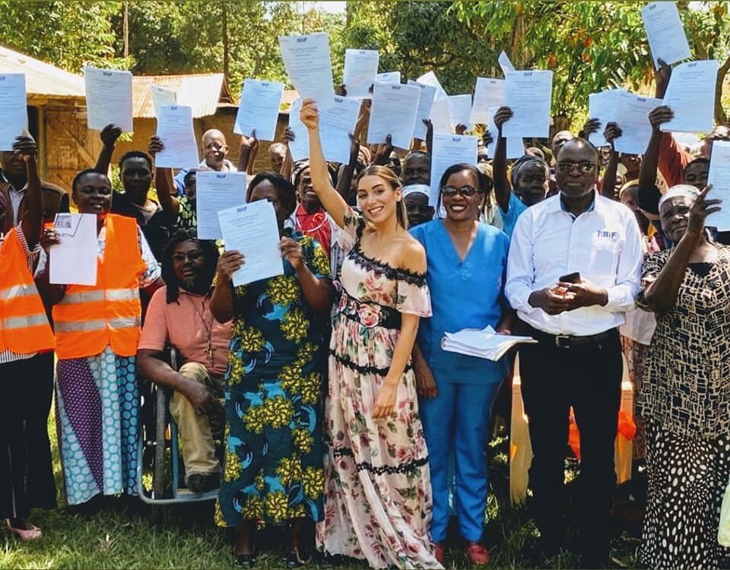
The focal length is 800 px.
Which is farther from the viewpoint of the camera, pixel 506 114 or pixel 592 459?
pixel 506 114

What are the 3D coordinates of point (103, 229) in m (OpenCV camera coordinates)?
(-1.49, -0.32, 4.59)

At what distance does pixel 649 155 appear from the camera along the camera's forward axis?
14.5ft

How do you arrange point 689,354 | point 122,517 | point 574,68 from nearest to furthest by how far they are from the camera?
point 689,354
point 122,517
point 574,68

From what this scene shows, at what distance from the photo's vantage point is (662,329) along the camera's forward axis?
402 centimetres

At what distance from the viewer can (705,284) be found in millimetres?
3828

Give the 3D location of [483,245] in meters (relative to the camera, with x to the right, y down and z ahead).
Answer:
(0.62, -0.21, 4.20)

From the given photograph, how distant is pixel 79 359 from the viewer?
15.0 ft

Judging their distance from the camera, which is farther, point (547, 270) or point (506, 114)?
point (506, 114)

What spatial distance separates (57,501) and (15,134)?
2.20 m

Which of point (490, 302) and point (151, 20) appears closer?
point (490, 302)

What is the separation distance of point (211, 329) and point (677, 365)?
2532mm

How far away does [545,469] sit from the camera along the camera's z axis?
13.8ft

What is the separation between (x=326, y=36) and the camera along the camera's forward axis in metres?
4.54

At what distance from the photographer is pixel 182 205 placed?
18.0 feet

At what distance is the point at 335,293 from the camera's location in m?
4.18

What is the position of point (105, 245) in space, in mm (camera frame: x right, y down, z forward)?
(-1473, -227, 4555)

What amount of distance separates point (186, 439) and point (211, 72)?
33124 mm

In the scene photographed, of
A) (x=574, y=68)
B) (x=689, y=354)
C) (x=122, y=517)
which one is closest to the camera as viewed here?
(x=689, y=354)

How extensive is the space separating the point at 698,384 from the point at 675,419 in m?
0.22

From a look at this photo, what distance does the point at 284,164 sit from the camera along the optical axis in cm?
541

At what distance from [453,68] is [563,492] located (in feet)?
59.7

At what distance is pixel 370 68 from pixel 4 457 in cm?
331
